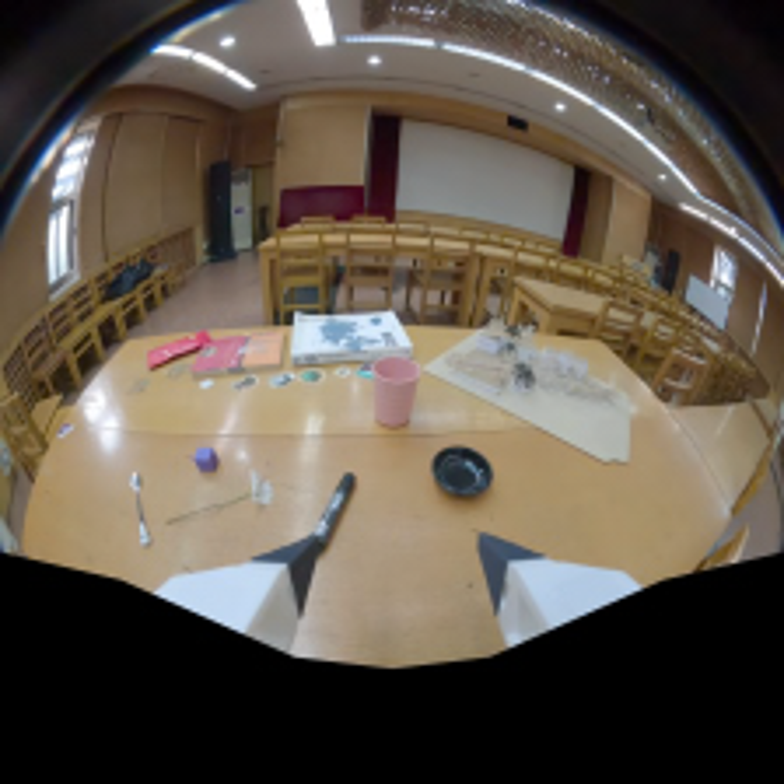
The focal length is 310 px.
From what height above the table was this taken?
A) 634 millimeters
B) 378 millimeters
B)
